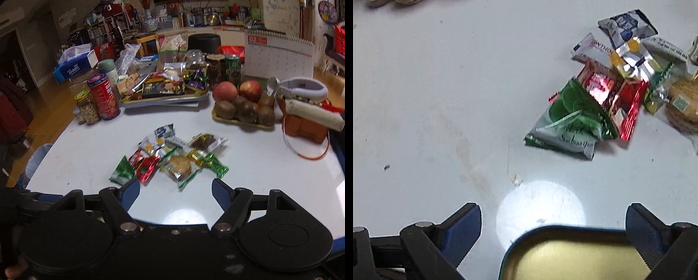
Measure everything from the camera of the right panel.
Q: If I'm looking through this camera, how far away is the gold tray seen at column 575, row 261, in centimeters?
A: Looks like 23.4 cm.
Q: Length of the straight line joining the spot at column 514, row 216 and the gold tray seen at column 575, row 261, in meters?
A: My estimate is 0.064 m.
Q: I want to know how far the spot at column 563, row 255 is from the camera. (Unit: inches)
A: 9.3 in or so.
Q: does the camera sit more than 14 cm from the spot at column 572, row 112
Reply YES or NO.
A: YES
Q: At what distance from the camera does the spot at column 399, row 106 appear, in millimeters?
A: It's roughly 328 mm from the lens.
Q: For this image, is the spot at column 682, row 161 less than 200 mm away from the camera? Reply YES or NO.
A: NO
